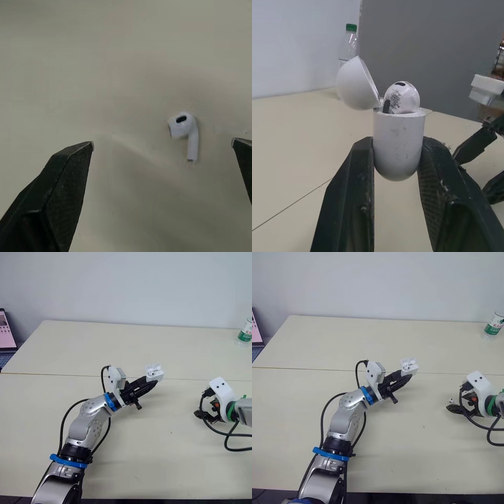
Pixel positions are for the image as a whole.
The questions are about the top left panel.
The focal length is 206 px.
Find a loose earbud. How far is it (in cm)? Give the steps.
Pixel: (184, 130)
Opposite edges: (171, 136), (198, 136)
Size in the image = 198 - 171 = 27 px
Actual size ≈ 1.7 cm
Depth = focal length · actual size / size in the image = 206 · 1.7 / 27 = 13.0 cm
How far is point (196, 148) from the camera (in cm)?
12.8
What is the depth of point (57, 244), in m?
0.061
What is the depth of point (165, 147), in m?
0.131
